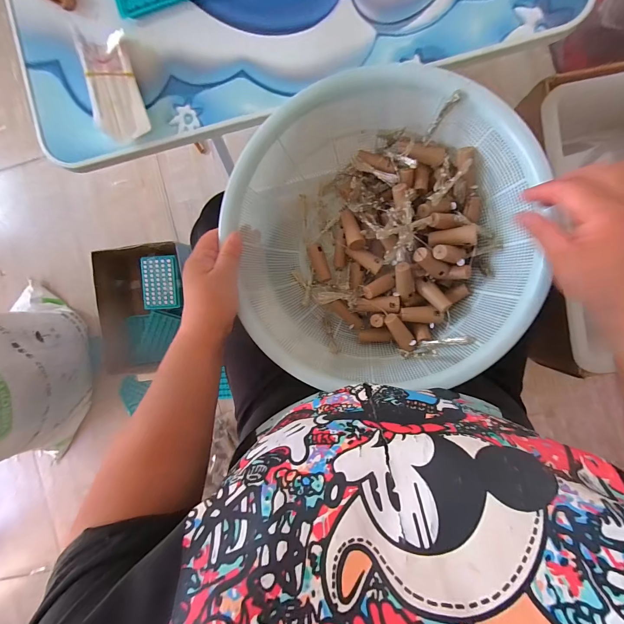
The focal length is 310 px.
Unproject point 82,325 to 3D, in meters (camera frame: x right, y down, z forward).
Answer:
(-0.657, 0.039, 0.896)

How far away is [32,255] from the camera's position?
92.5 centimetres

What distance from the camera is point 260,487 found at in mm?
188

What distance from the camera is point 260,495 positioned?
18.5 cm

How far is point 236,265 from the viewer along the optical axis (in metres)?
0.338

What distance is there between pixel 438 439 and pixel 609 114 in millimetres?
675

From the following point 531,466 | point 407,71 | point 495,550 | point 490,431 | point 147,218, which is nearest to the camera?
point 495,550

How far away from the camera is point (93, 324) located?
92.9 centimetres

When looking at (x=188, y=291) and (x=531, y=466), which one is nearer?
(x=531, y=466)

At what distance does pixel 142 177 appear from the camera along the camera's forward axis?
2.917 ft

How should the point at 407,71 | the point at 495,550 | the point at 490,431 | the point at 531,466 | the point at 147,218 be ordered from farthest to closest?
the point at 147,218
the point at 407,71
the point at 490,431
the point at 531,466
the point at 495,550

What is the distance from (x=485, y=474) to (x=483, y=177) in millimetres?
316

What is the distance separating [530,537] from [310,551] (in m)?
0.112

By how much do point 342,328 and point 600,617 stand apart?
32.4 cm

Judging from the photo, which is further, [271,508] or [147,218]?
[147,218]

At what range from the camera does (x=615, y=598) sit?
13.6 cm

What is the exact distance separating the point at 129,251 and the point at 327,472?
2.692 feet

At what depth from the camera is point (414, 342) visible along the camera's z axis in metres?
0.378

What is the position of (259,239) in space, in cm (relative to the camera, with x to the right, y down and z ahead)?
(-6.6, -9.1, 39.2)

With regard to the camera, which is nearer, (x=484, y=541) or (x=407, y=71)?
(x=484, y=541)

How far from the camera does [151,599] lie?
155mm

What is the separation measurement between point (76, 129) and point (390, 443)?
0.462 m

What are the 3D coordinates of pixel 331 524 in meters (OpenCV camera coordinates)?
(0.011, 0.118, 0.173)
